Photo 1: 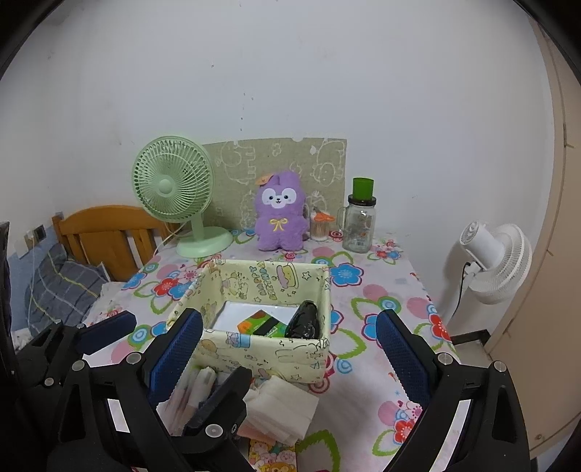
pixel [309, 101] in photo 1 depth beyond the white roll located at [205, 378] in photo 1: 11.1in
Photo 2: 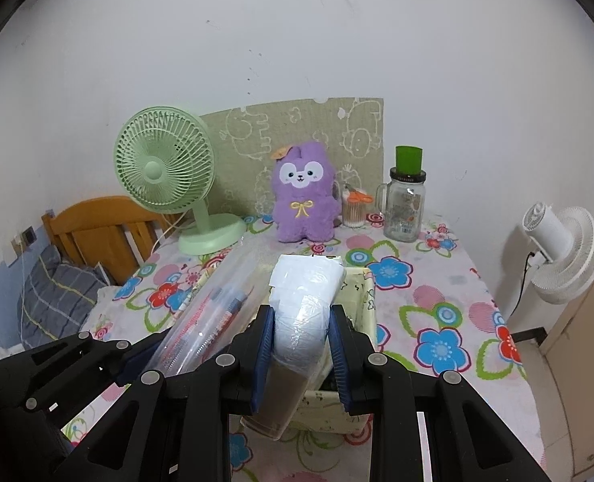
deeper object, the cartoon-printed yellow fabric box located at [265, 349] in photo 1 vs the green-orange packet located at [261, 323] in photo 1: the green-orange packet
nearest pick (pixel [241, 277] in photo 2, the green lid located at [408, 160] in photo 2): pixel [241, 277] in photo 2
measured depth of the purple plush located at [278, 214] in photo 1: 22.2in
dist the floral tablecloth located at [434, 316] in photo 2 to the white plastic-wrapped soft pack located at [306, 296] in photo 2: 10.9in
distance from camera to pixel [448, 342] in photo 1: 11.2in
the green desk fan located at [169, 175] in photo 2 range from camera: 15.0in
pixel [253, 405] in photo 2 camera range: 2.6in
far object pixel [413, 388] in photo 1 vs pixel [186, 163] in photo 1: pixel [186, 163] in photo 1
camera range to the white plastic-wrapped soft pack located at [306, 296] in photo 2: 4.7in
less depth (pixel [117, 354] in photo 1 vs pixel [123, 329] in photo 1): pixel [123, 329] in photo 1
